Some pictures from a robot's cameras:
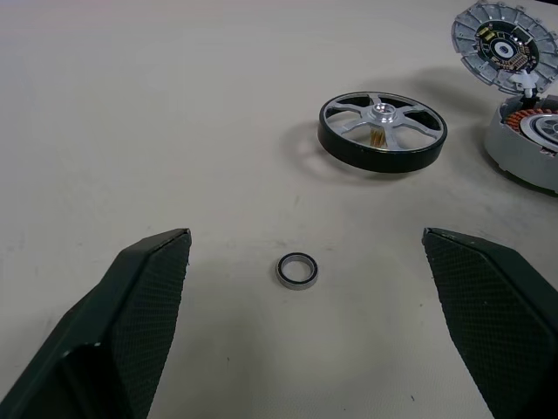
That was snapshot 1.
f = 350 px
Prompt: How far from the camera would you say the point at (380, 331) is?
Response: 12.7 centimetres

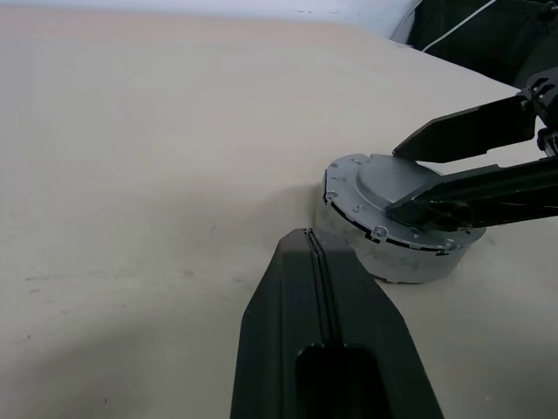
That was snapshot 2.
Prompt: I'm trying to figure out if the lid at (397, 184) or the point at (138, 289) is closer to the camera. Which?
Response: the point at (138, 289)

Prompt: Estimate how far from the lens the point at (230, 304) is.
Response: 15.3 centimetres

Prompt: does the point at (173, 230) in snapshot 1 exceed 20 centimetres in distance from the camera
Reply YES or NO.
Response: NO

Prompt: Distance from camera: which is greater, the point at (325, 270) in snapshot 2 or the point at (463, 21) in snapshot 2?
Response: the point at (463, 21) in snapshot 2

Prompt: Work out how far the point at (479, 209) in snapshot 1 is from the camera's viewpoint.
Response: 19.3 centimetres

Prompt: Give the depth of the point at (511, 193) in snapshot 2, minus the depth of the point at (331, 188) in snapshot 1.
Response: -7.5 centimetres

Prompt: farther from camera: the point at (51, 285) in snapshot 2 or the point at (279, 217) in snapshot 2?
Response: the point at (279, 217) in snapshot 2

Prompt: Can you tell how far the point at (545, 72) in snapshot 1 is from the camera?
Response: 24.4 centimetres

